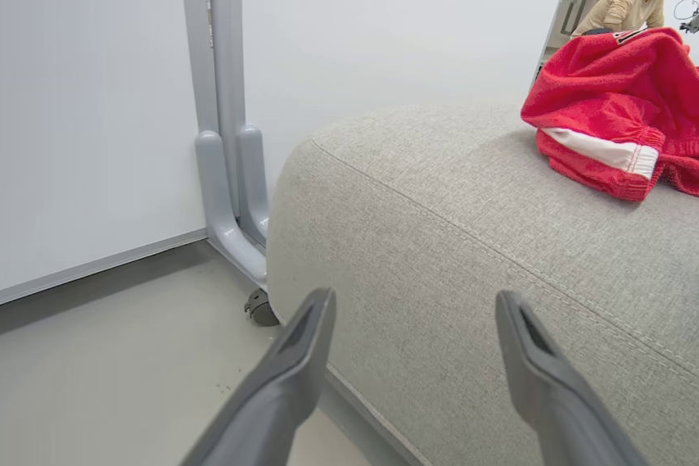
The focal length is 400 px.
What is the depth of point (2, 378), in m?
0.474
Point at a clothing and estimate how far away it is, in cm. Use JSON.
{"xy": [637, 123], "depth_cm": 31.8}
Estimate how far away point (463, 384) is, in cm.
29.9
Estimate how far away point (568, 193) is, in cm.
32.1
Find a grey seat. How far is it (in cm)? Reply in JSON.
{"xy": [695, 299], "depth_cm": 25.0}
